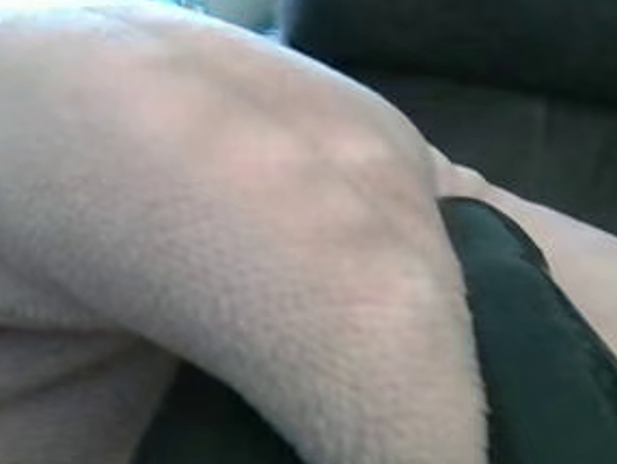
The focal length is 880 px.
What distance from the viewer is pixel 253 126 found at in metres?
0.064

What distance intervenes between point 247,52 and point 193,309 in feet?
0.073

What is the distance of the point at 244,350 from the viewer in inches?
2.24

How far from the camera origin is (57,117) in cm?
6.3

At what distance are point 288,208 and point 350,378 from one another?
0.041 ft

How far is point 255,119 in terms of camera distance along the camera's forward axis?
0.065 meters

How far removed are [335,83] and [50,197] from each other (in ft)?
0.083

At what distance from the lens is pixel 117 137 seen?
6.1cm

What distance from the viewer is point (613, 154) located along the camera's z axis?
630 mm

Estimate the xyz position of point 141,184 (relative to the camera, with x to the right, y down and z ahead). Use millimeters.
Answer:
(-12, -3, 59)

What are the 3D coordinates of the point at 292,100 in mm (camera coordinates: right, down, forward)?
(-1, -10, 68)

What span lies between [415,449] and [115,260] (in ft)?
0.078

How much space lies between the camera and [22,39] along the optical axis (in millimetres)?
68

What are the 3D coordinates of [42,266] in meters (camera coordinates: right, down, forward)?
(-0.020, 0.003, 0.064)

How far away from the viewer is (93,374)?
0.077 meters

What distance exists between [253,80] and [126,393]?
31 mm

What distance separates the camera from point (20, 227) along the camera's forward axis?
6.3 centimetres
